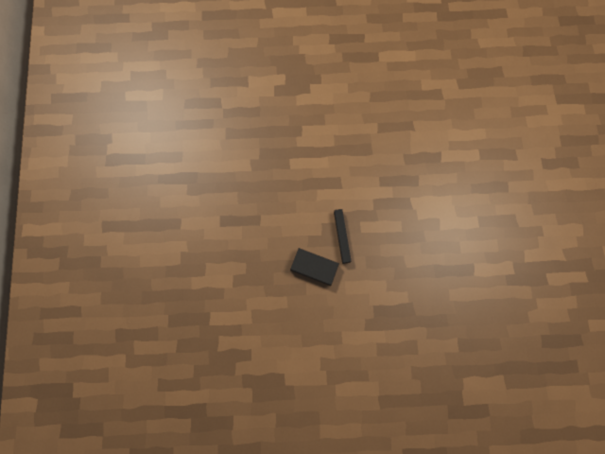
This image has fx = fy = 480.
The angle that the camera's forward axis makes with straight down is 13°.
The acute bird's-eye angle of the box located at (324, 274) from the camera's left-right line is 21°.
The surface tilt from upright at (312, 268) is 90°.
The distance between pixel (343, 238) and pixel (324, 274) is 6.6 cm.
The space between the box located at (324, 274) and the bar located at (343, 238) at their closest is 0.7 cm.
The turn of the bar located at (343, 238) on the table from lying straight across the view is 82°.
